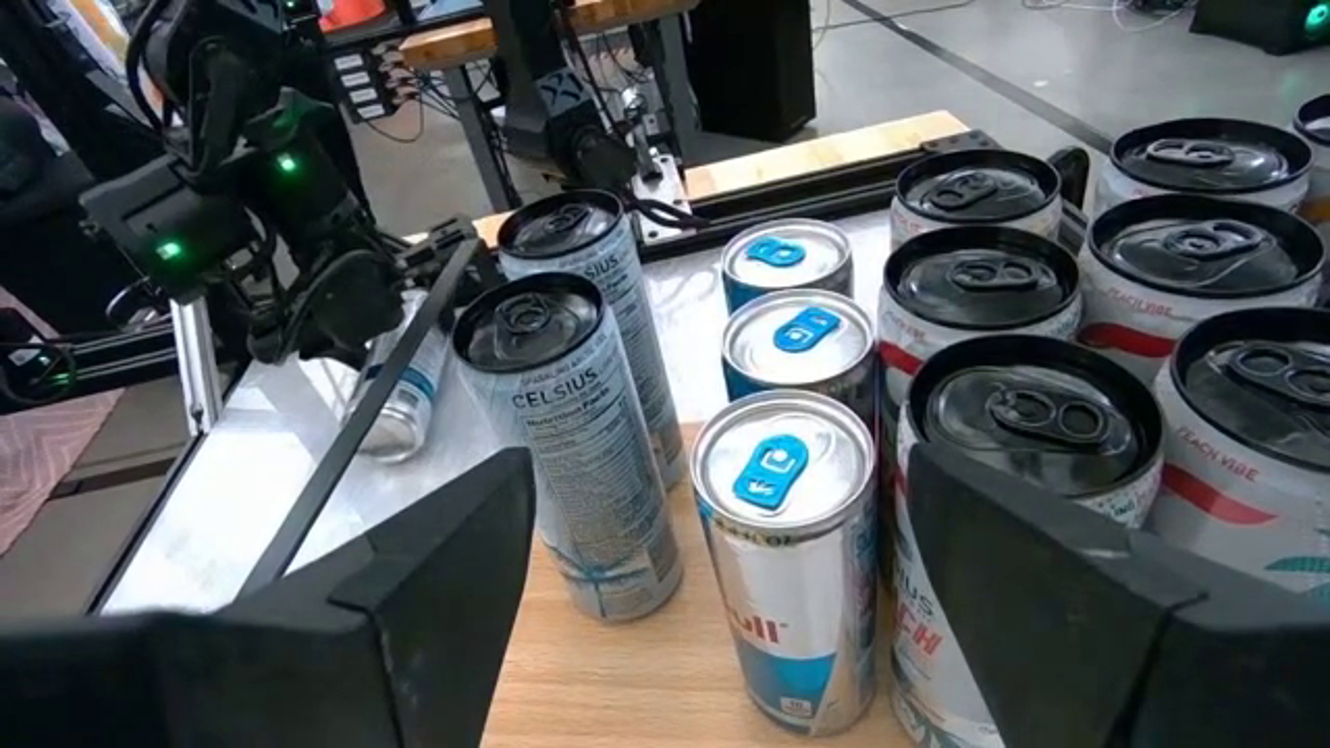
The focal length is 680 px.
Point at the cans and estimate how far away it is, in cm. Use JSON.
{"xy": [780, 518], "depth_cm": 18.1}
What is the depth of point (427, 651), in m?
0.068
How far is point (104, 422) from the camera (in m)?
2.188
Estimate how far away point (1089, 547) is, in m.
0.070
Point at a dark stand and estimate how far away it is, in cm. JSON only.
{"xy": [248, 208], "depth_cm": 41.5}
